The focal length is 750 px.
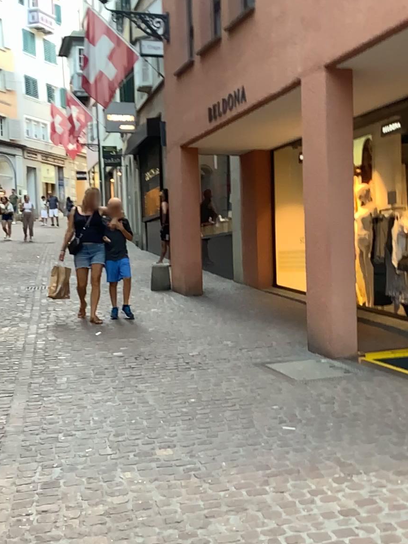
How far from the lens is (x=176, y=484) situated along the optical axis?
3691 millimetres

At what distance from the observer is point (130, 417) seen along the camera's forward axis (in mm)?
4874

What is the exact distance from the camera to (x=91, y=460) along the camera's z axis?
4105mm

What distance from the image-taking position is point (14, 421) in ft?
15.9

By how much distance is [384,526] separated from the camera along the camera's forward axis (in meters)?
3.05

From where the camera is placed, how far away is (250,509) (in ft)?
10.9
